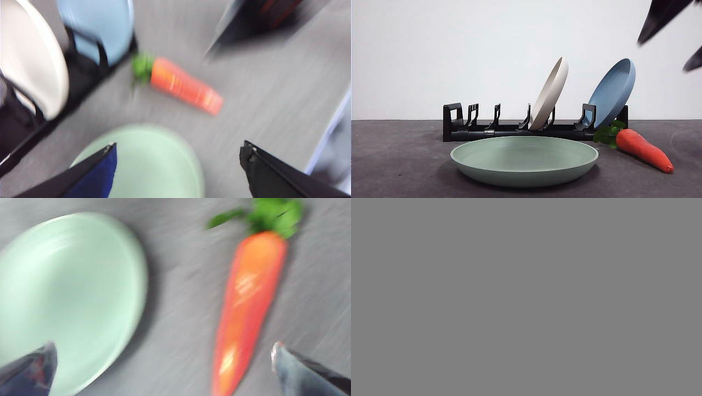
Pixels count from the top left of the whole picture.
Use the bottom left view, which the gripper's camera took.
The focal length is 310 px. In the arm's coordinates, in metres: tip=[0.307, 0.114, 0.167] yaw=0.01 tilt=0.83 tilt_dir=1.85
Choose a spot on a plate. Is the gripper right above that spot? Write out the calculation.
Plate: pixel (57, 299)
Going straight down, the gripper lands at: (214, 393)
Gap right in the image ≈ -0.170 m
Gap up in the image ≈ 0.102 m
Image right, in the arm's axes = (cos(yaw), sin(yaw)) = (cos(0.01), sin(0.01)) = (1.000, 0.010)
Image up, in the arm's axes = (-sin(yaw), cos(yaw)) = (-0.010, 1.000)
Move = gap right · image right + gap up · image up = -0.170 · (1.000, 0.010) + 0.102 · (-0.010, 1.000) = (-0.171, 0.100) m
Goal = tip + move = (0.307, 0.114) + (-0.171, 0.100) = (0.136, 0.214) m
Length of the move = √((-0.171)² + 0.100²) = 0.198 m
Lined up (within 0.02 m)? 0.198 ≥ 0.02, so no
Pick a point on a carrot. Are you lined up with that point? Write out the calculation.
Carrot: pixel (248, 302)
Going straight down, the gripper lands at: (214, 393)
Gap right in the image ≈ 0.035 m
Gap up in the image ≈ 0.067 m
Image right, in the arm's axes = (cos(yaw), sin(yaw)) = (cos(0.01), sin(0.01)) = (1.000, 0.010)
Image up, in the arm's axes = (-sin(yaw), cos(yaw)) = (-0.010, 1.000)
Move = gap right · image right + gap up · image up = 0.035 · (1.000, 0.010) + 0.067 · (-0.010, 1.000) = (0.034, 0.067) m
Goal = tip + move = (0.307, 0.114) + (0.034, 0.067) = (0.341, 0.181) m
Length of the move = √(0.034² + 0.067²) = 0.075 m
Lined up (within 0.02 m)? 0.075 ≥ 0.02, so no
